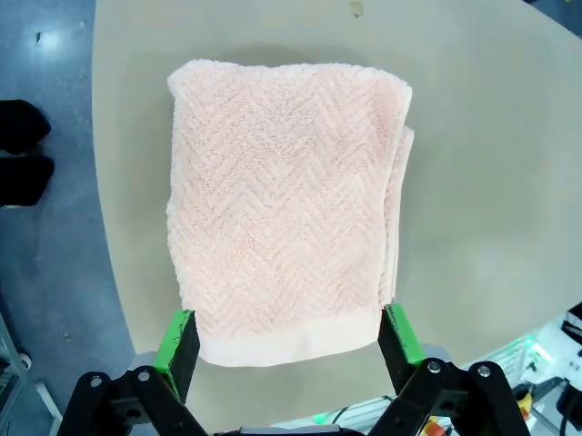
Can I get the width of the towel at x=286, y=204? 19.0 cm
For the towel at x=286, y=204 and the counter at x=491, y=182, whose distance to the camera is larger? The counter
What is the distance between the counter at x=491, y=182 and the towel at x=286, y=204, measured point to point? 30.6 cm
